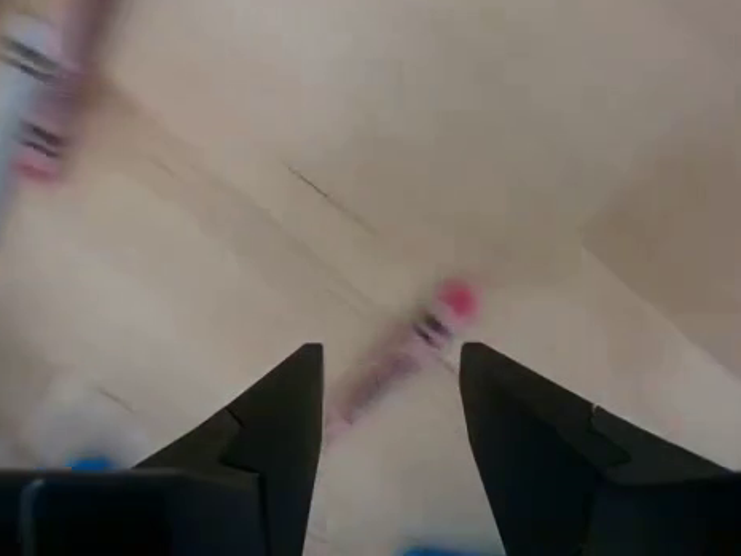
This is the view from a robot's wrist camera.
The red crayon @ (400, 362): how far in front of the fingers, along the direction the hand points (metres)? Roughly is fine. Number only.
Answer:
0.03
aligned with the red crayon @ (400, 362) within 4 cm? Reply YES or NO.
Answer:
YES.
